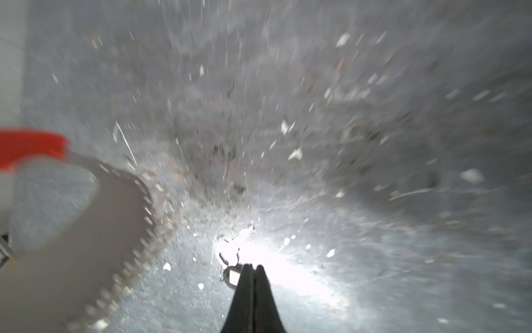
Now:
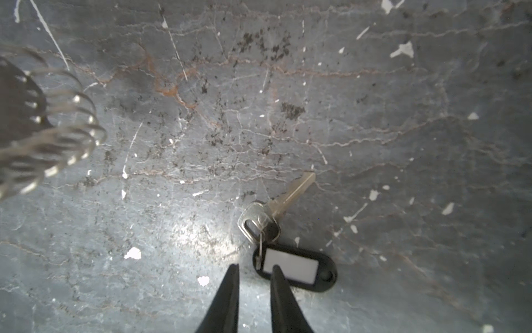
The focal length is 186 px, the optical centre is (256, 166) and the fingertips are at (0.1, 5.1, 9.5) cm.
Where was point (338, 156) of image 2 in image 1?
[265, 216]
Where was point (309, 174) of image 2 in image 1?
[250, 227]
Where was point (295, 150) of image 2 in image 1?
[242, 212]
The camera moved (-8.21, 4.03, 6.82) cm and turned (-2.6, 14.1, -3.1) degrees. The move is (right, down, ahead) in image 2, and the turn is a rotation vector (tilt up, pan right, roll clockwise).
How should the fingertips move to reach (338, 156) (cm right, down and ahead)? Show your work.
Same point in image 1: (265, 216)
Lens distortion: small
With the camera's turn undone = (265, 216) rotated by (2.6, -14.1, 3.1) degrees = (216, 207)
Parallax in x = 216 - 338 = -122 px
Pixels from centre = 216 - 256 = -40 px
Depth = (focal length × move right - pixels from centre × move ahead) / parallax = (186 × (-8.21) - (-40) × 6.82) / (-122) = (-1527.06 - (-272.8)) / (-122) = -1254.26 / (-122) = 10.3 cm
Right of the camera = (x - centre x) × depth / focal length = (338 - 256) × 10.3 / 186 = 4.5 cm
Down from the camera = (y - centre y) × depth / focal length = (156 - 166) × 10.3 / 186 = -0.6 cm
Offset = (right, down, depth) - fingertips = (4.5, -0.6, 10.3) - (0.1, 5.1, 9.5) = (4.4, -5.7, 0.8) cm
Is that point where the fingertips would close? no
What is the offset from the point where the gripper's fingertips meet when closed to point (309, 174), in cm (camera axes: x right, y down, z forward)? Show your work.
Same point in image 1: (250, 227)
Lens distortion: small
With the camera's turn undone = (250, 227) rotated by (2.6, -14.1, 3.1) degrees = (200, 218)
Parallax in x = 200 - 309 = -109 px
Pixels from centre = 200 - 256 = -56 px
Depth = (focal length × move right - pixels from centre × move ahead) / parallax = (186 × (-8.21) - (-56) × 6.82) / (-109) = (-1527.06 - (-381.92)) / (-109) = -1145.14 / (-109) = 10.5 cm
Right of the camera = (x - centre x) × depth / focal length = (309 - 256) × 10.5 / 186 = 3.0 cm
Down from the camera = (y - centre y) × depth / focal length = (174 - 166) × 10.5 / 186 = 0.5 cm
Offset = (right, down, depth) - fingertips = (3.0, 0.5, 10.5) - (0.1, 5.1, 9.5) = (2.9, -4.6, 1.0) cm
Is that point where the fingertips would close? no
